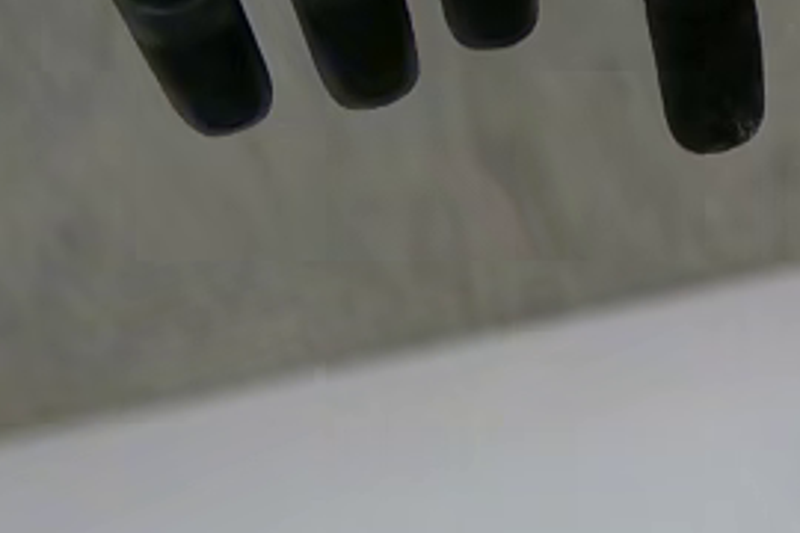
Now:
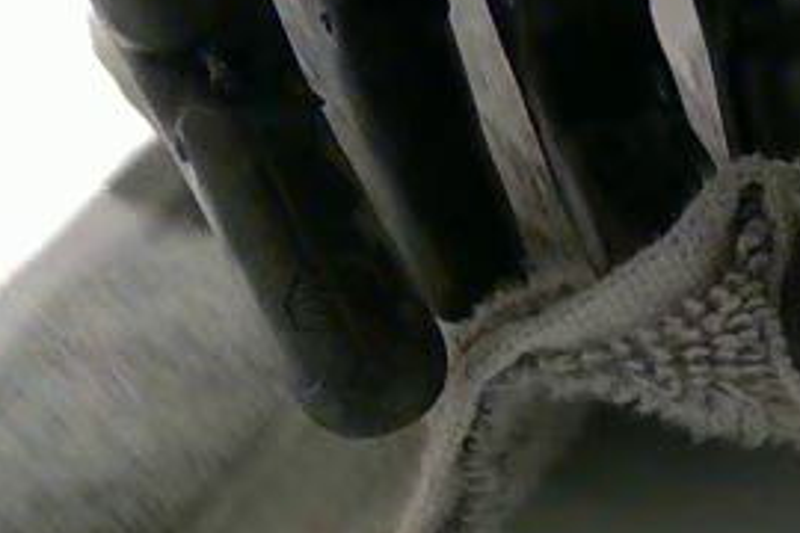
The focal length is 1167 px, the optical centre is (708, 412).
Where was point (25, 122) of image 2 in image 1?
out of view
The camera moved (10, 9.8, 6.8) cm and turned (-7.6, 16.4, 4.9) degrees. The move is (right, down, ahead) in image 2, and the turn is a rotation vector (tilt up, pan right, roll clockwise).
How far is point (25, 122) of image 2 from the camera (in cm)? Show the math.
Match in image 1: out of view, so can't triangulate
Depth: about 39.2 cm
